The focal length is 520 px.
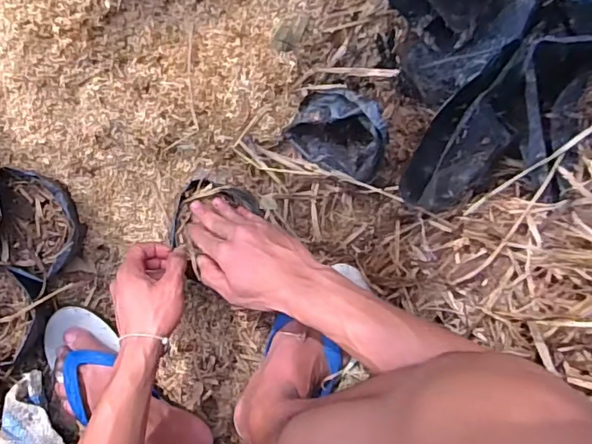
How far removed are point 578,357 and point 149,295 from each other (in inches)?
15.28

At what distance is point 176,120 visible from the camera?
1.990 feet

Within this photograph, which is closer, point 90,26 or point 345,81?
point 90,26

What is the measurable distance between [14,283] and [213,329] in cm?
25.4

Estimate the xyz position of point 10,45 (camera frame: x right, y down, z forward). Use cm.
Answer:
(-31.6, -19.5, 53.7)

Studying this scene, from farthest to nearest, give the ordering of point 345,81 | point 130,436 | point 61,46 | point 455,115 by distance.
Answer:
point 345,81 > point 61,46 > point 455,115 > point 130,436

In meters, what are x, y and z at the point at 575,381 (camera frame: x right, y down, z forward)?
(0.217, 0.130, 0.453)

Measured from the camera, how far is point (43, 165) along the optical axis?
578 mm

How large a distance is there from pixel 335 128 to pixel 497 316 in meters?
0.287

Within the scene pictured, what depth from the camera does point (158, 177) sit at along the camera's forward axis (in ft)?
2.096

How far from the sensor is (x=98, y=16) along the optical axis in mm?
550

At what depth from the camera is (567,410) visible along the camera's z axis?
0.239 meters

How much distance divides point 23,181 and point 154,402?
30.7cm

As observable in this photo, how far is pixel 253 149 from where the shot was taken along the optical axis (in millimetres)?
618

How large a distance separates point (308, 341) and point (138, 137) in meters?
0.317

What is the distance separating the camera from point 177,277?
51.5cm

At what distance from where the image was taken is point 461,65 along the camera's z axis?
535mm

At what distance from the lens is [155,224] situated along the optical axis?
641mm

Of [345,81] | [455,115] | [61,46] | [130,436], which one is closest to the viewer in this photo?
[130,436]

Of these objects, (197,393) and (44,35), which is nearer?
(44,35)

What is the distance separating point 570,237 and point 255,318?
0.347 meters

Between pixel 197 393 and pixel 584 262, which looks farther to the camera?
pixel 197 393

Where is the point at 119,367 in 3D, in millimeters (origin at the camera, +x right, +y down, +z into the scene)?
(-168, 138, 458)
